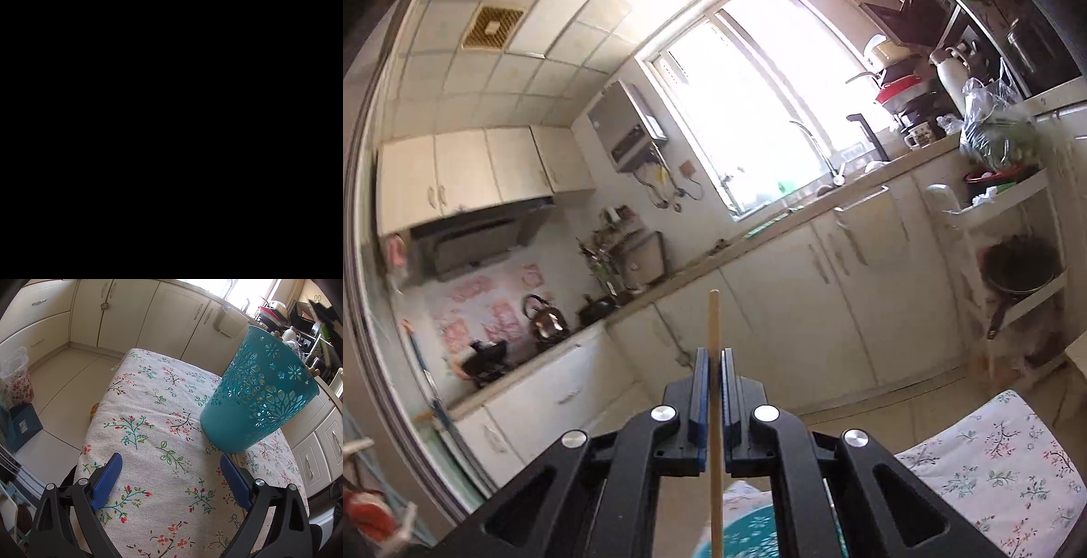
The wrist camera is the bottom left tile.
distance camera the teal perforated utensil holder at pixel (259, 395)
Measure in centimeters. 11.4
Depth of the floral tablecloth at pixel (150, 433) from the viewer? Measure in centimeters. 15.4
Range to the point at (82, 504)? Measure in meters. 0.046
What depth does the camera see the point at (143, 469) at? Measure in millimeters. 123
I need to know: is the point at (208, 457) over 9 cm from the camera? Yes
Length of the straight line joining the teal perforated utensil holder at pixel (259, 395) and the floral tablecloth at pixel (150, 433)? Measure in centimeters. 13.1
